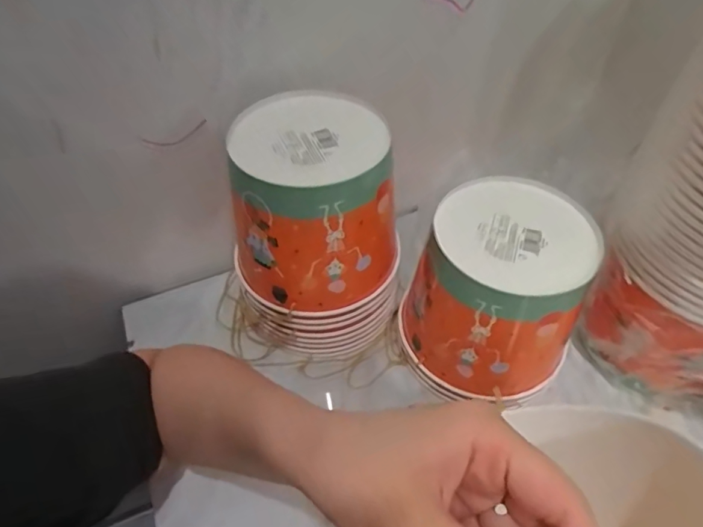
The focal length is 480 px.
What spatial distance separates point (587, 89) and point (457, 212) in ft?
0.938

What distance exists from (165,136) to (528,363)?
0.371 metres

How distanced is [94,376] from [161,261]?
0.210 m

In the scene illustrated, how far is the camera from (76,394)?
0.350m

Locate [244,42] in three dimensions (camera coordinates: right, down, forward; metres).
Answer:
(-0.091, -0.188, 0.404)

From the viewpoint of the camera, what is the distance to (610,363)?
44.4 cm

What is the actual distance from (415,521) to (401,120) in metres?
0.425

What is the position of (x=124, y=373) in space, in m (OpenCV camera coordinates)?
(-0.171, 0.083, 0.359)

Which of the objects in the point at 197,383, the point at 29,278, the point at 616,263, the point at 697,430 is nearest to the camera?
the point at 197,383

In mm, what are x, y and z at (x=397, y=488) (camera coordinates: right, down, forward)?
(18, 86, 182)

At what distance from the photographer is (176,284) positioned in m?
0.558

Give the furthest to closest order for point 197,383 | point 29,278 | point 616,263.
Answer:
point 29,278 → point 616,263 → point 197,383

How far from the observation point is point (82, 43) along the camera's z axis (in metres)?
0.312

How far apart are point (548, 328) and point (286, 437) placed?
229 mm

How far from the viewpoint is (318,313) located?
0.427 metres

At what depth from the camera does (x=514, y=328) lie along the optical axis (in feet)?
1.180

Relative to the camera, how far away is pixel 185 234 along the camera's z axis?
0.532 metres

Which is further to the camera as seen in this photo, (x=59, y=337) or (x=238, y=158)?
(x=59, y=337)

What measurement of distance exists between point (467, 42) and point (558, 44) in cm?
11.6

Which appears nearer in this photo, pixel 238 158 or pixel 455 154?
pixel 238 158

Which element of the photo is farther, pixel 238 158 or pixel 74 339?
pixel 74 339

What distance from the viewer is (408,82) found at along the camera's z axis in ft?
1.548

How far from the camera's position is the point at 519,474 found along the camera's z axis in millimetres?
182
